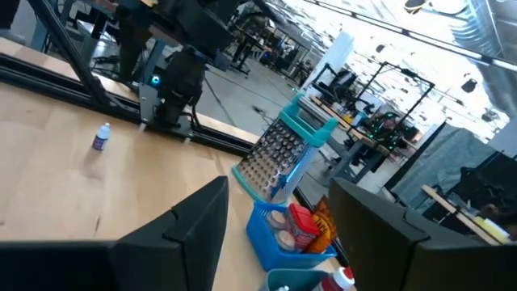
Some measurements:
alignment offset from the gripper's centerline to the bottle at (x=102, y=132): 26.8cm left / 8.0cm down
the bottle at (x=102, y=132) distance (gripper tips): 42.3cm
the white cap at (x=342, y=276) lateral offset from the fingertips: 10.8cm right
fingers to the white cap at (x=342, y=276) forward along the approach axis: 18.3cm
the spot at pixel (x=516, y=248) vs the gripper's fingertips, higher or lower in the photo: lower
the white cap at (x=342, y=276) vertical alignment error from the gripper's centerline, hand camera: 24.8cm down
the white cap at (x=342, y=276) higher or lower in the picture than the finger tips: lower
